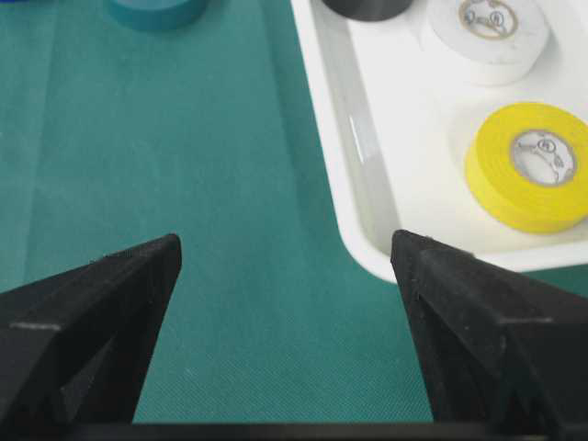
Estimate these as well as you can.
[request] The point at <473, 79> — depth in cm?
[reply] It's roughly 36.1 centimetres from the lens.
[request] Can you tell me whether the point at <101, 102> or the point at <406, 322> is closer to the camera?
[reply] The point at <406, 322>, it seems.
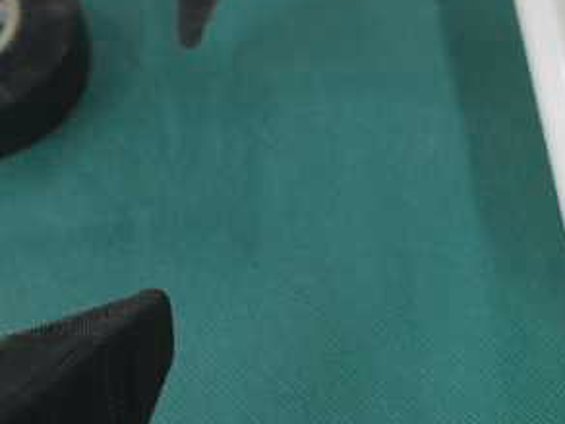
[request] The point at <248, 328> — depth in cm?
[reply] It's roughly 29.7 centimetres from the lens.
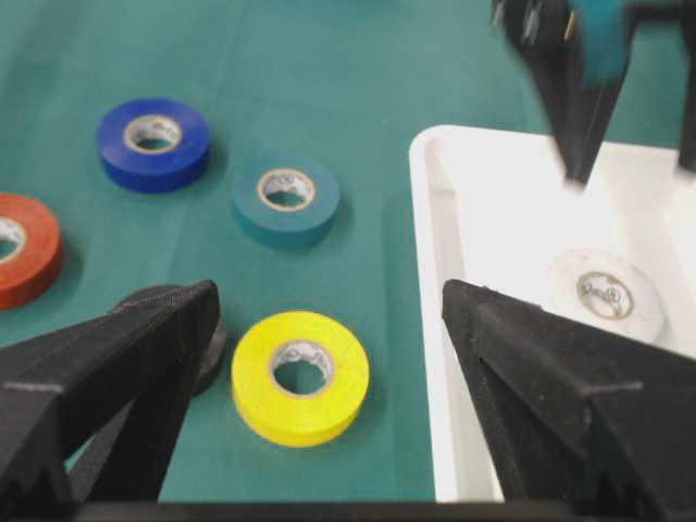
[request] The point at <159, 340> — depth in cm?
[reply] It's roughly 11.7 centimetres from the lens.
